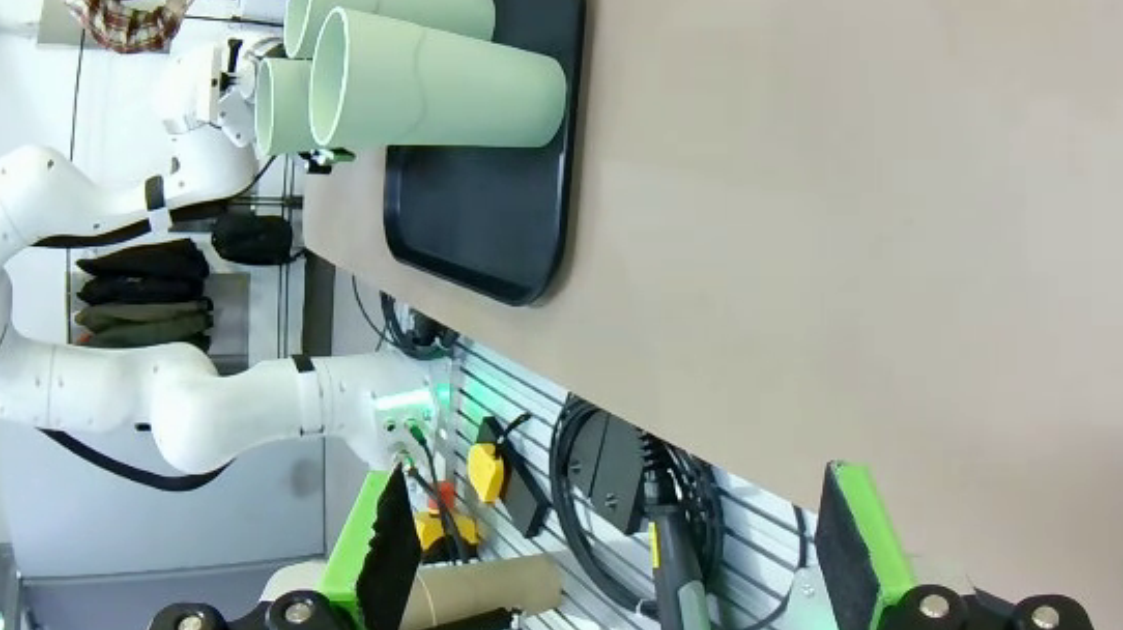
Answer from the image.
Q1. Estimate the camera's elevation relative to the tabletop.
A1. It's 28.3 cm up.

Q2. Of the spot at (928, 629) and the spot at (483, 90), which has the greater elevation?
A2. It's the spot at (928, 629).

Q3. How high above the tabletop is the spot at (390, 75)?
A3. It's 13.5 cm up.

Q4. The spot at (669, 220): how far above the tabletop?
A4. It's 0.0 cm up.

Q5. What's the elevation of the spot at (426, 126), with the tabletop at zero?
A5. Its height is 10.1 cm.

